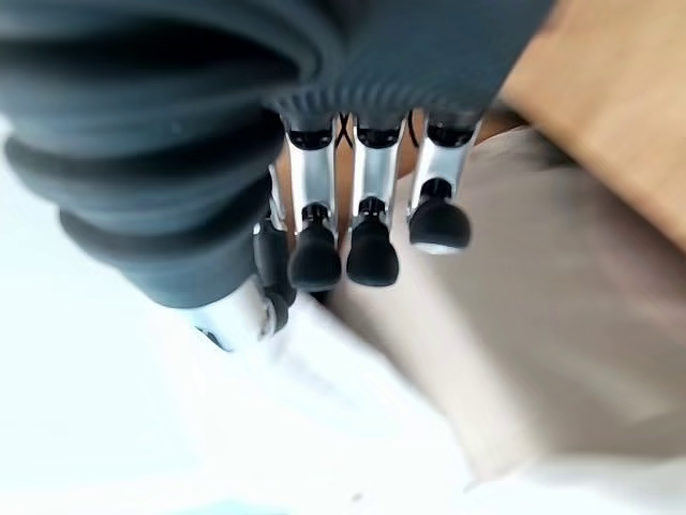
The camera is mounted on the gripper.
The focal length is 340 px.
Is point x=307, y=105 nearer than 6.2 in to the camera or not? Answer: Yes
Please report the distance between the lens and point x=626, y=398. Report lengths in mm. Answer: It's about 230 mm away.
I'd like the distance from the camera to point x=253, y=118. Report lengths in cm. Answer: 6.6 cm.
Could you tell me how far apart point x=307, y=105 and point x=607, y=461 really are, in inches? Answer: The distance is about 10.8 in.
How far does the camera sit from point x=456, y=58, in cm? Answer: It's roughly 7.3 cm from the lens.
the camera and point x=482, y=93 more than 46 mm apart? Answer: Yes
